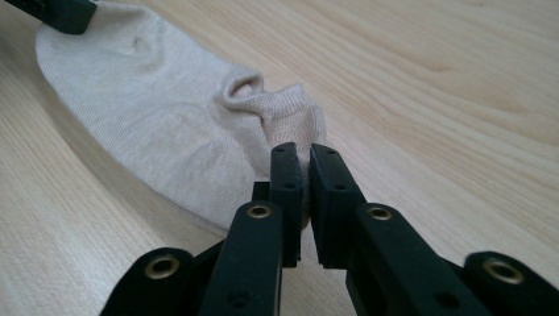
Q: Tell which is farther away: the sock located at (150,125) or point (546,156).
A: point (546,156)
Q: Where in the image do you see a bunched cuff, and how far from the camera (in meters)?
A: (277,108), 0.13 metres
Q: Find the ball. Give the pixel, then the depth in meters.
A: This image doesn't seem to have a ball in it.
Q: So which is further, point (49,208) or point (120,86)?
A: point (120,86)
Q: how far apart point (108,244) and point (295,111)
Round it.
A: 0.10 metres
